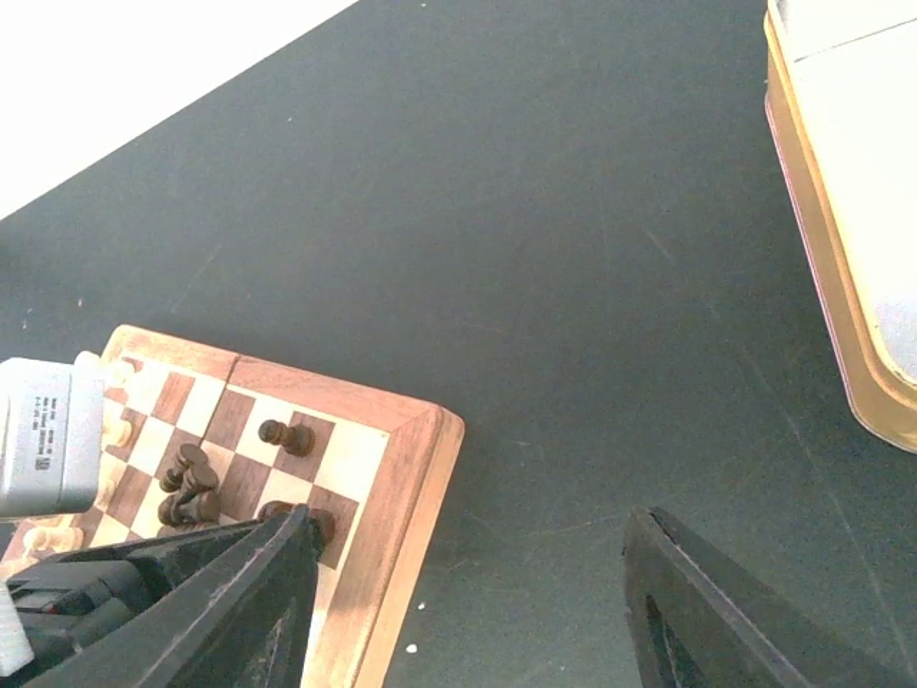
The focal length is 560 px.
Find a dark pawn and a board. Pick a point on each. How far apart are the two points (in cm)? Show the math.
Dark pawn: pixel (297, 437), depth ≈ 26.9 cm
Board: pixel (377, 466), depth ≈ 25.4 cm
Offset across the image ≈ 4.2 cm
Depth offset = 26.9 - 25.4 = 1.5 cm
Straight-line distance = sqrt(offset across the image^2 + depth offset^2) = sqrt(4.2^2 + 1.5^2) = 4.5 cm
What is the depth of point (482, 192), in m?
0.319
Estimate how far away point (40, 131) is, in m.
0.597
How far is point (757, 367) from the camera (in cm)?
21.9
